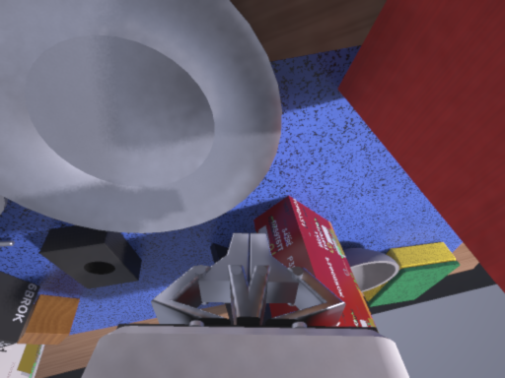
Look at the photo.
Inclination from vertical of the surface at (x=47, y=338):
89°
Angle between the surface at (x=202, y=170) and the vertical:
64°
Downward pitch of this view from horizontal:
42°
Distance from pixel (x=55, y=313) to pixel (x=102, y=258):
5 in
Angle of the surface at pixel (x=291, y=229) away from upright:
0°
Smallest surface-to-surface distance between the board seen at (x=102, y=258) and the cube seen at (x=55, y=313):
3 in
